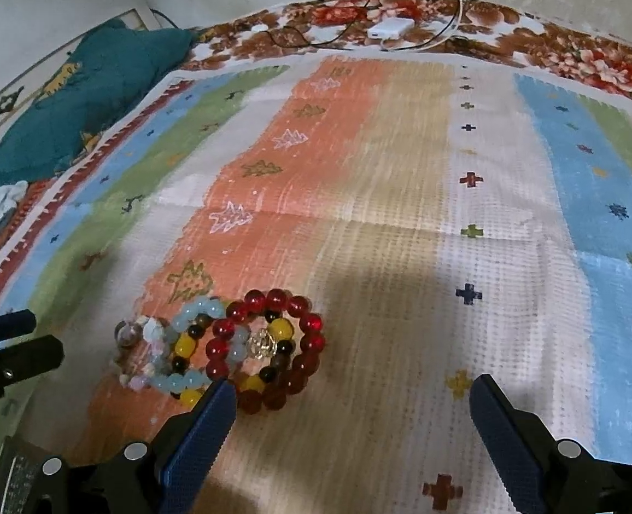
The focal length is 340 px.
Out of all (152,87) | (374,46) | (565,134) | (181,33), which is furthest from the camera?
(181,33)

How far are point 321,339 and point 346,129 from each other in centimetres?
24.5

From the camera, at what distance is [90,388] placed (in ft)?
0.620

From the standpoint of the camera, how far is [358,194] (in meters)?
0.266

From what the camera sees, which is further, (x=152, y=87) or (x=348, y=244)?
(x=152, y=87)

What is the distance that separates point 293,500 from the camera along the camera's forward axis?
0.131 meters

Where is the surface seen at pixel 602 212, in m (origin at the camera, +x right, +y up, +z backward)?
(0.241, 0.048, -0.209)

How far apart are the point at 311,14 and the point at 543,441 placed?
95.3 cm

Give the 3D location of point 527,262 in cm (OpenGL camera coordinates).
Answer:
(13.9, 0.0, -19.1)

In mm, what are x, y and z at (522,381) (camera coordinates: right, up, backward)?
(109, -64, -144)

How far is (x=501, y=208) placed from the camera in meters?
0.229

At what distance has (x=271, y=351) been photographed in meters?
0.188

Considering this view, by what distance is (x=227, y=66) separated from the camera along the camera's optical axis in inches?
24.76

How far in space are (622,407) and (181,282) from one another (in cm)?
30.7

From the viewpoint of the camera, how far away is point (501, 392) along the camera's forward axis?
84 millimetres

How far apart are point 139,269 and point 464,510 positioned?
284mm

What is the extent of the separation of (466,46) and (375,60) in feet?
0.654

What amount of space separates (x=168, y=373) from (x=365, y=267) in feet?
0.472

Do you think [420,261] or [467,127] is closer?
[420,261]

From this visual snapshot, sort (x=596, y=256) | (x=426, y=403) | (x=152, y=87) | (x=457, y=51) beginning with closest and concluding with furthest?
1. (x=426, y=403)
2. (x=596, y=256)
3. (x=457, y=51)
4. (x=152, y=87)

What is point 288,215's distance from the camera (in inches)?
10.39

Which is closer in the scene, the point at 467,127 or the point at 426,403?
the point at 426,403

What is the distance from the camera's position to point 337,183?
0.281 meters
